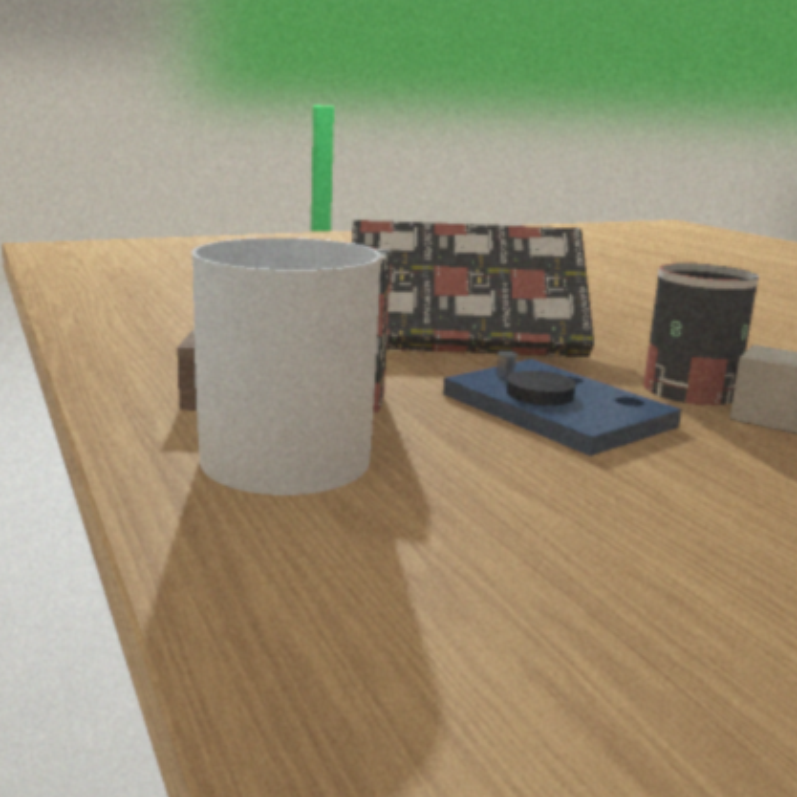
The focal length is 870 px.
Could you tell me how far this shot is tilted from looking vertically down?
71°
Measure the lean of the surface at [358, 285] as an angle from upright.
0°
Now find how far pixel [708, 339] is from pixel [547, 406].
11 cm
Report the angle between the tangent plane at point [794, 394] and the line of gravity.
0°
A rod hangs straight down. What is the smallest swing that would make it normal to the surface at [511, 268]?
42°
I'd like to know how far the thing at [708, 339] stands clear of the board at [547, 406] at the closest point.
4 cm
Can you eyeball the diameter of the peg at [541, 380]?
4 cm
